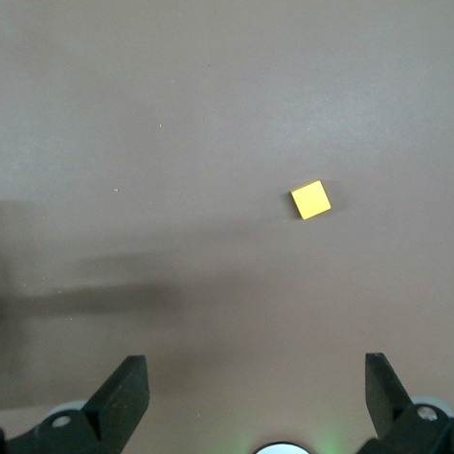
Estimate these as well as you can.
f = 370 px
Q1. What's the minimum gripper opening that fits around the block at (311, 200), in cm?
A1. Approximately 5.1 cm.

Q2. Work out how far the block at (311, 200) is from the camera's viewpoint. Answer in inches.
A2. Close to 24.3 in.

